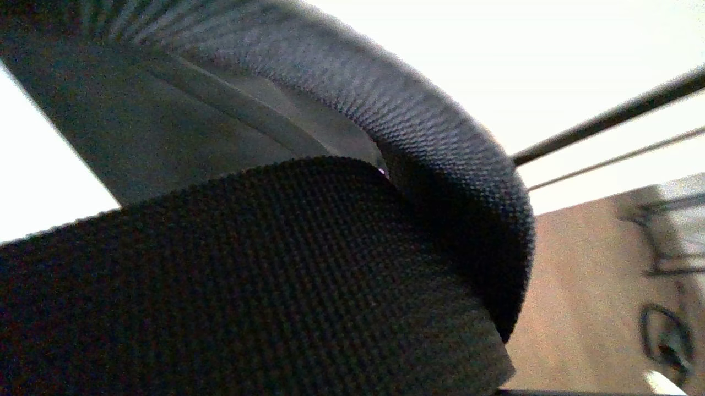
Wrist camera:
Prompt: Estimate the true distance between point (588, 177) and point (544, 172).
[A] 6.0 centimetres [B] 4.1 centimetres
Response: [A] 6.0 centimetres

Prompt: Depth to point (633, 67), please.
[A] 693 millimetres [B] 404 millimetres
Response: [B] 404 millimetres

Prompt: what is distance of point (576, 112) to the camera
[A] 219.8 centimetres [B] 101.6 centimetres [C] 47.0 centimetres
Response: [C] 47.0 centimetres

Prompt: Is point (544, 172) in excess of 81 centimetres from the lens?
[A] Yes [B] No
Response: [B] No

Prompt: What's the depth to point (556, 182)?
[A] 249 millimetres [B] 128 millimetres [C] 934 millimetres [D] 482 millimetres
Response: [D] 482 millimetres

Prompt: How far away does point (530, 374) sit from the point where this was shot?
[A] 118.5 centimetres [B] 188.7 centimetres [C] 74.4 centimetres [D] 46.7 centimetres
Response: [A] 118.5 centimetres

